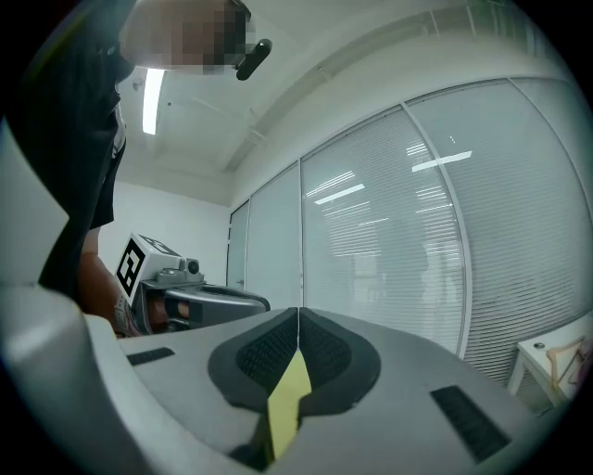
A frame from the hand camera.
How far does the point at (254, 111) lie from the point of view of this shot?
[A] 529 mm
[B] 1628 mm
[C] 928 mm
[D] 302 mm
[B]

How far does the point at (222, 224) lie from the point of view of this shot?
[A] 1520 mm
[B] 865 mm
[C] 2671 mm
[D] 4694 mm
[C]

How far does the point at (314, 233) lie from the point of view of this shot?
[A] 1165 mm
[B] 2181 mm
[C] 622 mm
[A]

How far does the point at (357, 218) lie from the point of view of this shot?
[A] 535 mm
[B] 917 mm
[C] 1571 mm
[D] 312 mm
[B]

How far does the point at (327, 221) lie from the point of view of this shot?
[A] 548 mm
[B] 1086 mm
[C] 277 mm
[B]

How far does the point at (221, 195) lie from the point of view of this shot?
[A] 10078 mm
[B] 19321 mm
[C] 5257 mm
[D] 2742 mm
[D]

